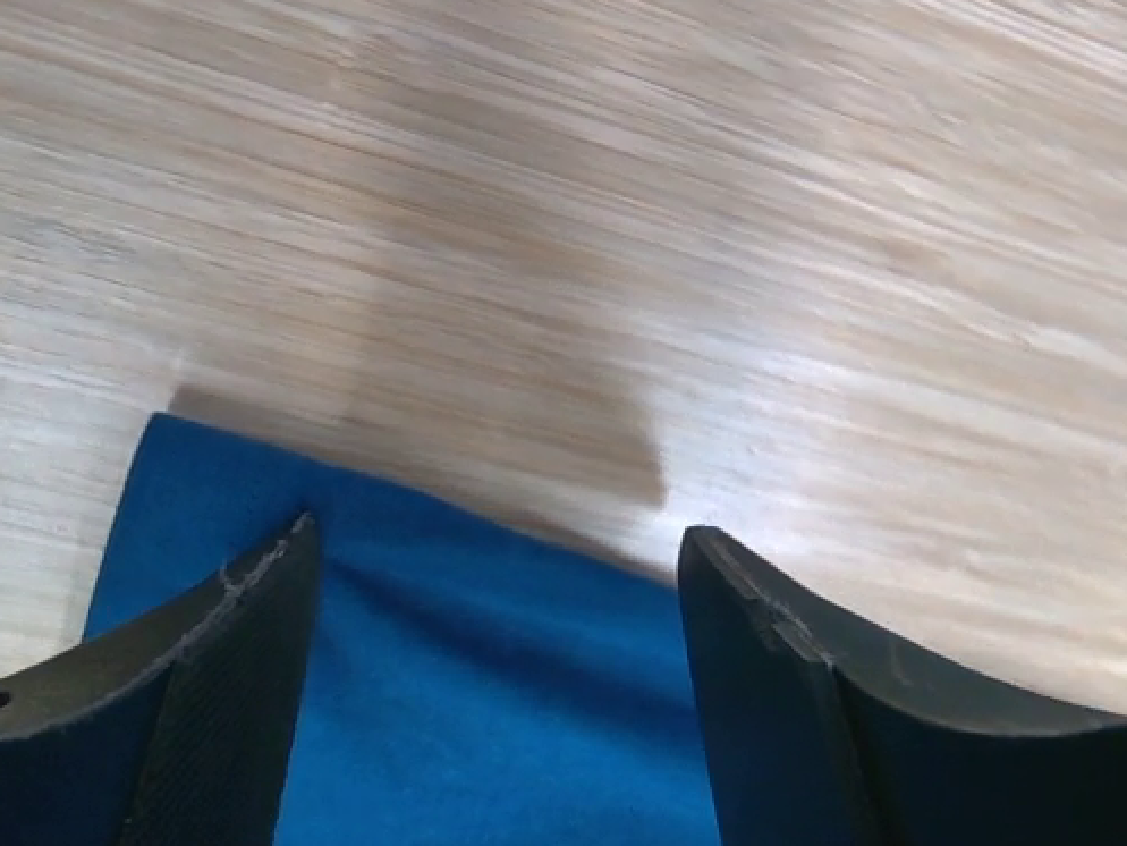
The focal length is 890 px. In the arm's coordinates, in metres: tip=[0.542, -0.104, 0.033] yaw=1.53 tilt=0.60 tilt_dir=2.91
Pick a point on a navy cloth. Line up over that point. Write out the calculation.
Navy cloth: at (495, 804)
Where the gripper would land: (499, 514)
Error right in the picture ≈ -0.001 m
Error up in the picture ≈ -0.062 m
Picture right, in the arm's axes = (cos(yaw), sin(yaw)) = (cos(1.53), sin(1.53)) = (0.041, 0.999)
Picture up, in the arm's axes = (-sin(yaw), cos(yaw)) = (-0.999, 0.041)
Move = error right * picture right + error up * picture up = -0.001 * (0.041, 0.999) + (-0.062) * (-0.999, 0.041) = (0.062, -0.004) m
New position = tip + move = (0.542, -0.104) + (0.062, -0.004) = (0.604, -0.108) m
Distance to move = sqrt(0.062^2 + (-0.004)^2) = 0.062 m
Already lined up (within 0.02 m)? 0.062 >= 0.02, so no
